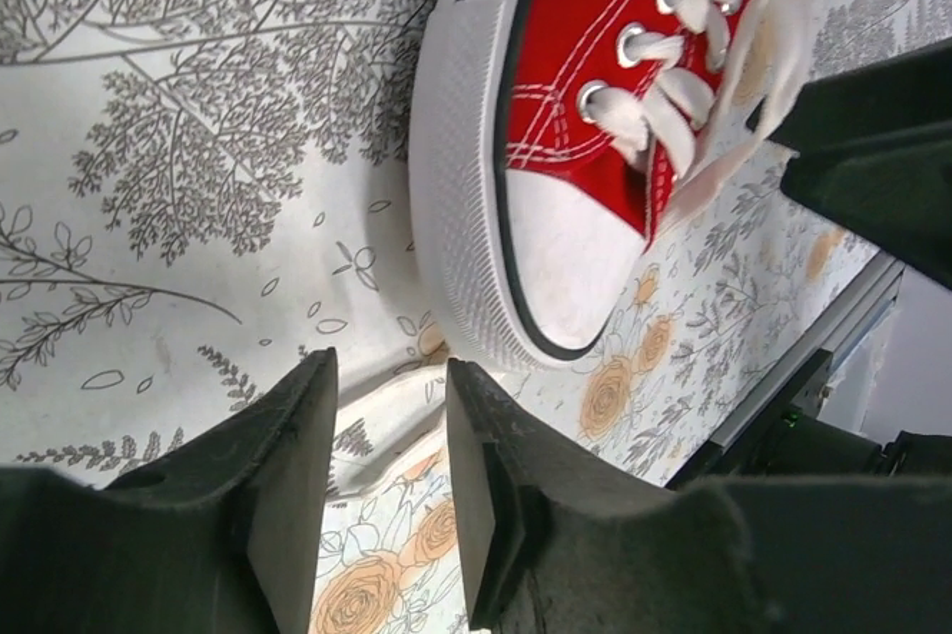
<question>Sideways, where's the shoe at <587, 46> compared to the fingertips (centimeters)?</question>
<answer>Right 4.5 cm.</answer>
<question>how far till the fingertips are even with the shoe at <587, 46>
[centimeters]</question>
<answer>5.3 cm.</answer>
